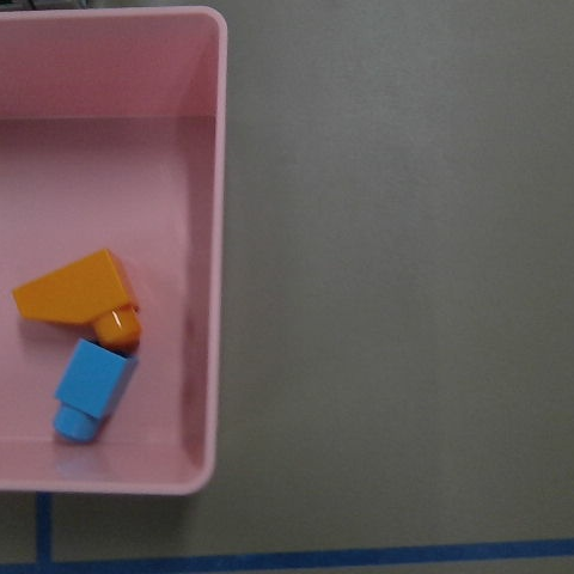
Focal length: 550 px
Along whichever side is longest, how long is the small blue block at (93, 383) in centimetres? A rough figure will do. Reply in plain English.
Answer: I make the small blue block at (93, 383) about 6 centimeters.
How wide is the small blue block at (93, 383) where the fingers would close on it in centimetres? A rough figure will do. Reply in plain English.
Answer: Just about 4 centimeters.
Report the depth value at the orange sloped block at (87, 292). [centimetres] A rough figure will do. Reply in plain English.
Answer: 33 centimeters, roughly.
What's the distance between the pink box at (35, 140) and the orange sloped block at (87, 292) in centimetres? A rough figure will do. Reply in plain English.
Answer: About 13 centimeters.
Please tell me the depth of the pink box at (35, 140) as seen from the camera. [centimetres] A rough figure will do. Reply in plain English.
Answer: I'd say 39 centimeters.
